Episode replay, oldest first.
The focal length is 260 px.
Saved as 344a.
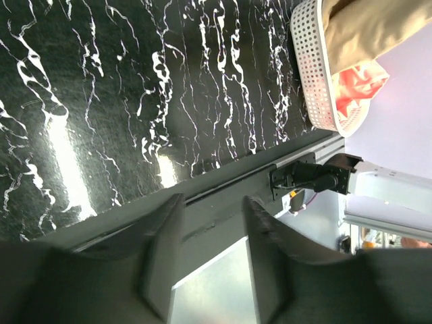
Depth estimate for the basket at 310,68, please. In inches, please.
That's 23.6 in.

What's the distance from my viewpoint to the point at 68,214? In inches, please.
Depth: 12.8 in.

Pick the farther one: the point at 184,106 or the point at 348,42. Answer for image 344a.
It's the point at 348,42.

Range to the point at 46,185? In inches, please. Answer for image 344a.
About 12.0 in.

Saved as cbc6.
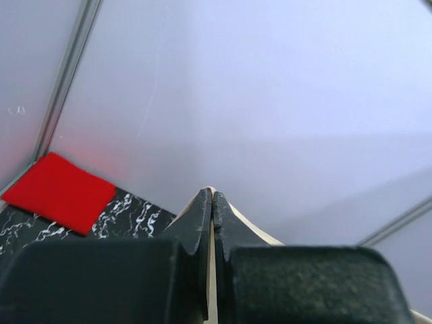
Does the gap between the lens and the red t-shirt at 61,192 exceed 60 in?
no

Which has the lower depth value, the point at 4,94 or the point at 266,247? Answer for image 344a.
The nearer one is the point at 266,247.

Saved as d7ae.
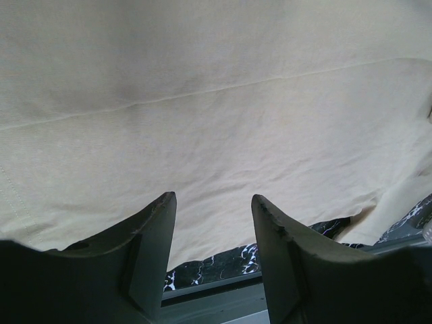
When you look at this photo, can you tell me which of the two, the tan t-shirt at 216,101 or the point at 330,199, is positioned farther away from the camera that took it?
The point at 330,199, I'd say.

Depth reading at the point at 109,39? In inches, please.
The depth is 5.7 in.

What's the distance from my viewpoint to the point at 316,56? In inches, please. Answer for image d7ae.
Estimated at 7.9 in.

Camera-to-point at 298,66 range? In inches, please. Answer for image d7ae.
7.9 in.

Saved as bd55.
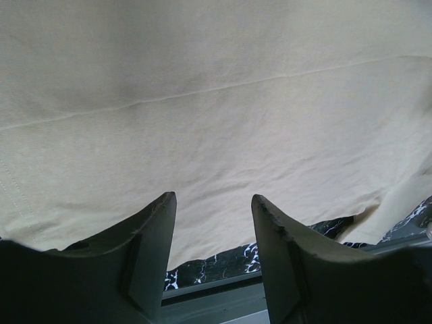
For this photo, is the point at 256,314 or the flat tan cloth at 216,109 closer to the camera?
Going with the flat tan cloth at 216,109.

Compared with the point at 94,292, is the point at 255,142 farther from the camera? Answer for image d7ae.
yes

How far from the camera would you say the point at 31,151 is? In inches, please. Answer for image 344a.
Depth: 11.5 in.

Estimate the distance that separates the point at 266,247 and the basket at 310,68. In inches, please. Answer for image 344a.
~23.9 in

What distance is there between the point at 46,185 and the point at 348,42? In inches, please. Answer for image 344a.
They're about 23.9 in apart.

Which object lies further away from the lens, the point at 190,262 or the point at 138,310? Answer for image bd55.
The point at 190,262 is further away.

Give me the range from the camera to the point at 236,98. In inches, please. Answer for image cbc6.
About 28.9 in.

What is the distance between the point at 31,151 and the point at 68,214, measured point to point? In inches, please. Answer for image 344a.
Best guess: 3.4 in.

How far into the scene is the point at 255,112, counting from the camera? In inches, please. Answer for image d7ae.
Depth: 8.4 in.

